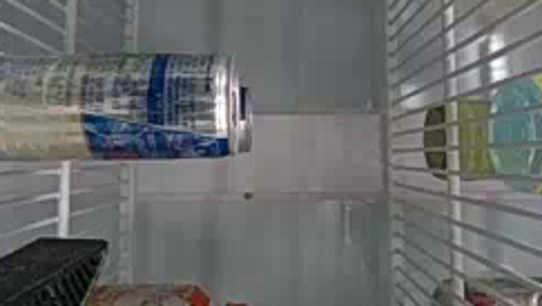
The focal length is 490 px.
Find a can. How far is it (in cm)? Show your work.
Pixel: (103, 108)
Edge pixels: (93, 56), (93, 157)
Size in the image = 157 - 56 = 101 px
Real size: about 4.8 cm
Depth = focal length * real size / size in the image = 490 * 4.8 / 101 = 23.3 cm
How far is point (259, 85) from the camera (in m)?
0.532
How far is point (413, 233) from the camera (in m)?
0.485
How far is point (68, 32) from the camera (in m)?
0.360
